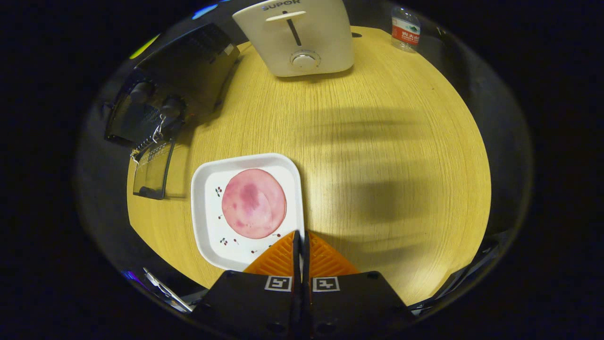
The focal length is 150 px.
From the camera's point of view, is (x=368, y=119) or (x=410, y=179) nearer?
(x=410, y=179)

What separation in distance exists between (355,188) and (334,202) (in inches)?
0.95

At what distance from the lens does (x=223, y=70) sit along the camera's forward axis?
0.193 meters

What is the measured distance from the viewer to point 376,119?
146 millimetres

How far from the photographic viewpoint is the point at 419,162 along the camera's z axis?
12.3 centimetres

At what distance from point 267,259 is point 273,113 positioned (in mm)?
185

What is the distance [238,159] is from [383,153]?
0.502 feet

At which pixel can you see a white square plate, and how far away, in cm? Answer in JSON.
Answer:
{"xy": [204, 208], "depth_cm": 16.8}

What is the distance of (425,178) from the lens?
11.8 centimetres

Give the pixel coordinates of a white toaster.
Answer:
[297, 38]

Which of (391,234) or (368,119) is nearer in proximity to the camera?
(391,234)

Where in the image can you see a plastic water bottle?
(405, 29)

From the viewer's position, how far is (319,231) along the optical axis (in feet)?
0.445

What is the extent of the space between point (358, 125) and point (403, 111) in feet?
0.216

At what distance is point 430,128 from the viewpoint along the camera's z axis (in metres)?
0.126

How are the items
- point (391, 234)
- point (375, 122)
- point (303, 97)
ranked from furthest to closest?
point (303, 97), point (375, 122), point (391, 234)

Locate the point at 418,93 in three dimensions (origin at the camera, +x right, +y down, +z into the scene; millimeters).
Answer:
(158, -128, 138)

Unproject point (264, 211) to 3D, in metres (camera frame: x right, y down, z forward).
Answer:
(-0.044, 0.047, 0.149)

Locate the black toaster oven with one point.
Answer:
(181, 85)

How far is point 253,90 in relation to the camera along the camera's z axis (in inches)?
8.07

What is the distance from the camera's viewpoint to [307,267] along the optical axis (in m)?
0.082
